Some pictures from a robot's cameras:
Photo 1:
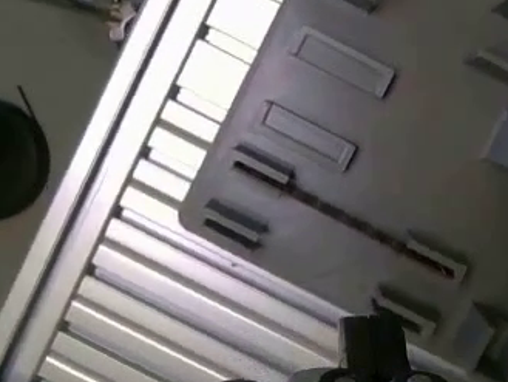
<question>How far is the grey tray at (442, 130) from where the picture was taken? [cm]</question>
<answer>33.8 centimetres</answer>
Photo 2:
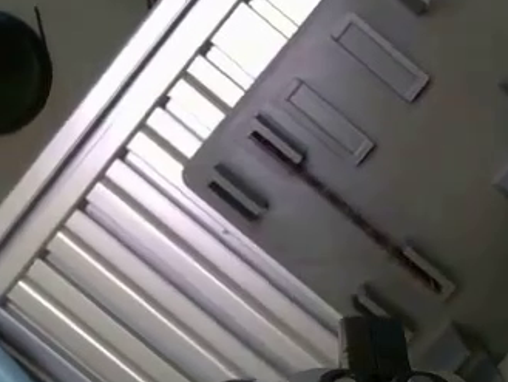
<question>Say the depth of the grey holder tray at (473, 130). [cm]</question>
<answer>33.4 centimetres</answer>
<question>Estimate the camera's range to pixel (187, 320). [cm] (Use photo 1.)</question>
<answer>38.3 centimetres</answer>
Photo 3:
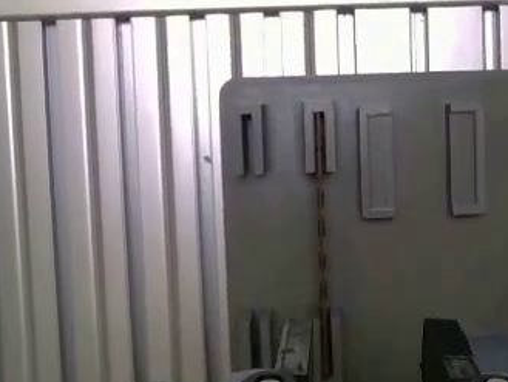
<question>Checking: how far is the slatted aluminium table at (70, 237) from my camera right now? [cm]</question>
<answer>34.5 centimetres</answer>
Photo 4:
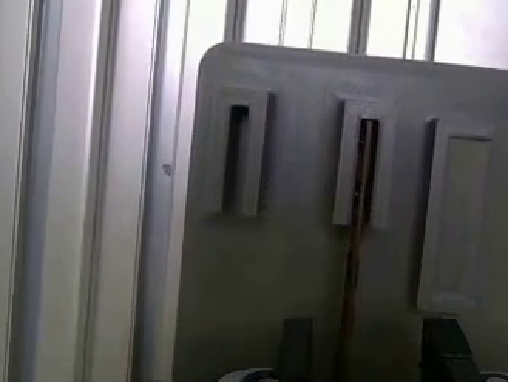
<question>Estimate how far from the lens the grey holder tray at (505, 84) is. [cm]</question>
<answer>17.8 centimetres</answer>
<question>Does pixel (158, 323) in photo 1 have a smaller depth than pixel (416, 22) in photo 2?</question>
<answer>No</answer>
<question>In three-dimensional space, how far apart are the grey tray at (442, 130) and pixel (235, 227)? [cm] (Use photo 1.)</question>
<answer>12.9 centimetres</answer>
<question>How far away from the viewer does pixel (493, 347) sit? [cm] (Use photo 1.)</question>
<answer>34.1 centimetres</answer>
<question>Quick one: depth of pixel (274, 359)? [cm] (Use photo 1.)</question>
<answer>37.8 centimetres</answer>
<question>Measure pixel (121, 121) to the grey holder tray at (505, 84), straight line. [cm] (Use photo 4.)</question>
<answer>12.1 centimetres</answer>
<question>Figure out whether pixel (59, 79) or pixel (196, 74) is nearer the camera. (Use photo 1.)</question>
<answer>Pixel (196, 74)</answer>
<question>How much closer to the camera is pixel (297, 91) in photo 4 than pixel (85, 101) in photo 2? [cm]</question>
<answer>18.5 centimetres</answer>
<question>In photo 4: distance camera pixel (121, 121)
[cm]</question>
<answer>19.9 centimetres</answer>
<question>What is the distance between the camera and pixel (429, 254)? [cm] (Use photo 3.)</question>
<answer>32.1 centimetres</answer>
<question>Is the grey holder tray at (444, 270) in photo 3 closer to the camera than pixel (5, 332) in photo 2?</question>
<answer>Yes</answer>
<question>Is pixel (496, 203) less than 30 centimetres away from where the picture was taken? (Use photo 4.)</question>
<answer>Yes</answer>
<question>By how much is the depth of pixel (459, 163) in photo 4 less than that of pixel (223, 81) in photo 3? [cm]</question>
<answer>15.0 centimetres</answer>
